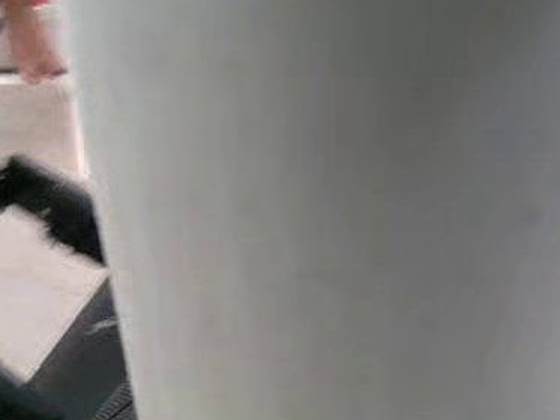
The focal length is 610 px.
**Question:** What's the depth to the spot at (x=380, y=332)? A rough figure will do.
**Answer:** The depth is 5 cm.

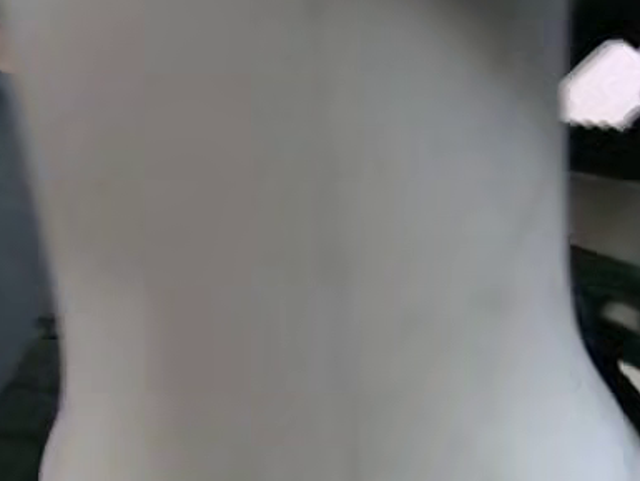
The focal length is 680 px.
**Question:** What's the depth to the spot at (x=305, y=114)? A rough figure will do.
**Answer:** The depth is 6 cm.

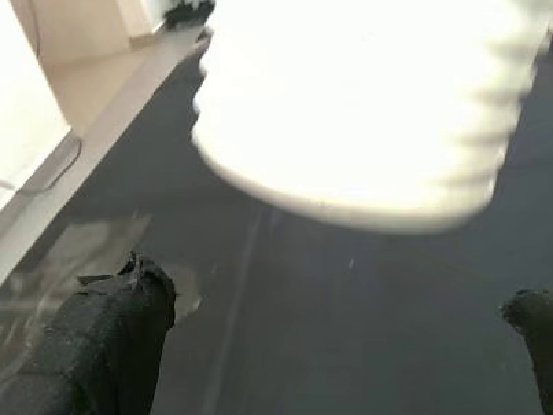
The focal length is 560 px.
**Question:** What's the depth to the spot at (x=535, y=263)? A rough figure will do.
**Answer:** The depth is 29 cm.

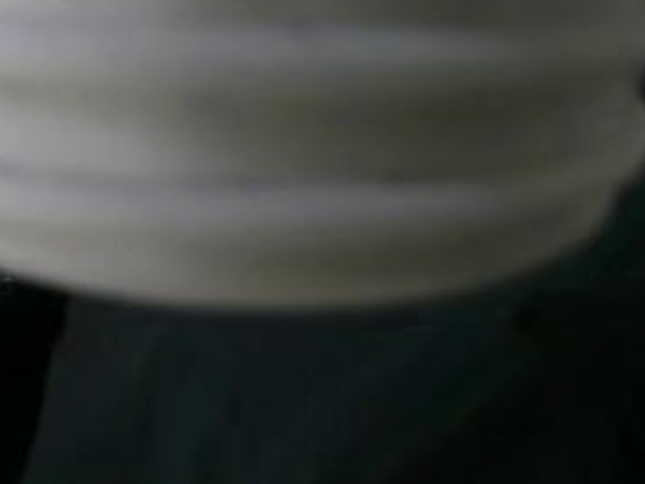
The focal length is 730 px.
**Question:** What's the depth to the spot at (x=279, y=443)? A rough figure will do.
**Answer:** The depth is 19 cm.

